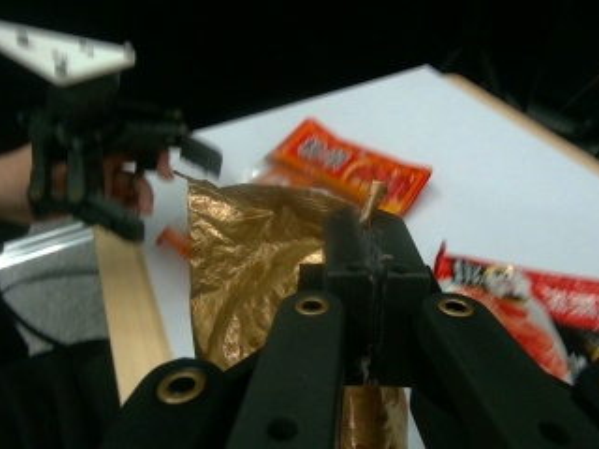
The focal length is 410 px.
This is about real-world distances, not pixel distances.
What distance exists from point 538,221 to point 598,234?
0.187 ft

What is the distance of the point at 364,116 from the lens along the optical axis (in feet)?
1.86

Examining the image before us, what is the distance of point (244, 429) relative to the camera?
4.7cm

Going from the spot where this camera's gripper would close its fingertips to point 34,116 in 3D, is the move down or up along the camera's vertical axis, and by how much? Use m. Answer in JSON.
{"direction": "up", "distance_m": 0.083}

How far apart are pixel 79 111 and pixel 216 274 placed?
0.741 feet

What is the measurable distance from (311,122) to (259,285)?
16.86 inches

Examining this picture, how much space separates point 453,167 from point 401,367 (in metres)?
0.44

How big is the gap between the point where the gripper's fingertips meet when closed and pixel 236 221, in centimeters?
5.8

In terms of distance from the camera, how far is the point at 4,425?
320mm

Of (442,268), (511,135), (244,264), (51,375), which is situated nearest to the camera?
(244,264)

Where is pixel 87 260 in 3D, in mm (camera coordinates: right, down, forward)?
(-631, 109, 1241)

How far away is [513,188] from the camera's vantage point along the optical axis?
0.45 metres

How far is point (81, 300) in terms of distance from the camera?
114.7 centimetres

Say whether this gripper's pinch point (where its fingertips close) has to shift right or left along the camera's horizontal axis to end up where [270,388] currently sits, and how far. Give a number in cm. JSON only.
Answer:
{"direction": "left", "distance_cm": 1.8}

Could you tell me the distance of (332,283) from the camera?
0.08m

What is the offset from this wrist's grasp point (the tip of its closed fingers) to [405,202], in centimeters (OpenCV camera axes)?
(9.8, -2.9, 31.3)

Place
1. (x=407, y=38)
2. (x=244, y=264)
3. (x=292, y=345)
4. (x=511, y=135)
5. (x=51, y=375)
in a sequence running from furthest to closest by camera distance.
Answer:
(x=407, y=38)
(x=511, y=135)
(x=51, y=375)
(x=244, y=264)
(x=292, y=345)

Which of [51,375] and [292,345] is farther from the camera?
[51,375]

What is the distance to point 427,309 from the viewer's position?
71 millimetres

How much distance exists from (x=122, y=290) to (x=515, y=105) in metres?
1.57

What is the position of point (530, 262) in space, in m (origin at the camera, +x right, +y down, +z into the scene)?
(0.221, 0.037, 0.377)

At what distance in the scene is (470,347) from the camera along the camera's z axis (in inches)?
2.39

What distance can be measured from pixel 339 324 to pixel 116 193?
0.32 metres

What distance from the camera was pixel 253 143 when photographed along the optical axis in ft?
1.75

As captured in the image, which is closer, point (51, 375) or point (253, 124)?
point (51, 375)

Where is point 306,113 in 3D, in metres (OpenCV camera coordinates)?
(0.010, -0.159, 0.579)
